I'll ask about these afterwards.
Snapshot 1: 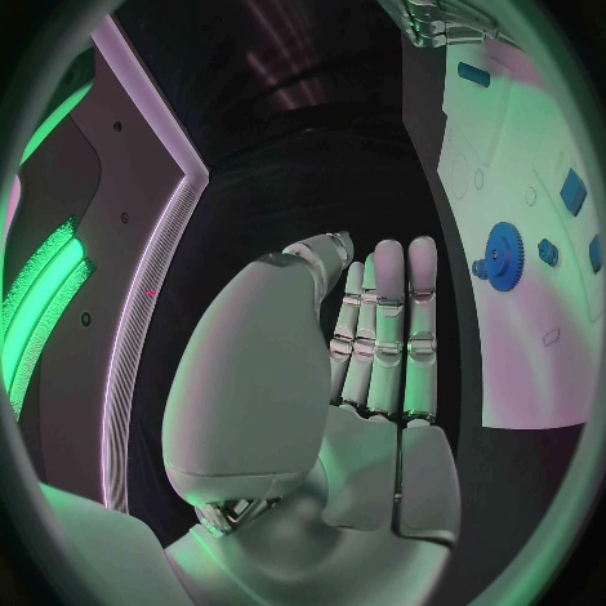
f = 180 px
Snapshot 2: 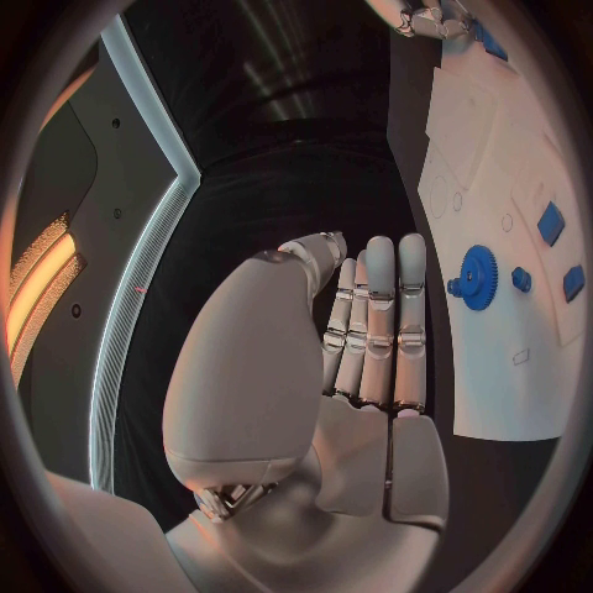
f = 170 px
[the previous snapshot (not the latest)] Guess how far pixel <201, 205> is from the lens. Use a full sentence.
The distance between the lens and pixel <201, 205> is 50.9 inches.

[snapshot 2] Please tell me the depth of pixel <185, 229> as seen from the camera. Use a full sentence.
The distance from the camera to pixel <185, 229> comes out to 45.0 inches.

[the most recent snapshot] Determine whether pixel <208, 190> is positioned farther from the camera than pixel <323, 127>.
Yes.

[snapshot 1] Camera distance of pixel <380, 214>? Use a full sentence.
The range from the camera to pixel <380, 214> is 26.5 inches.

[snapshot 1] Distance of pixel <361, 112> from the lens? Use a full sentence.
Pixel <361, 112> lies at roughly 34.8 inches from the camera.

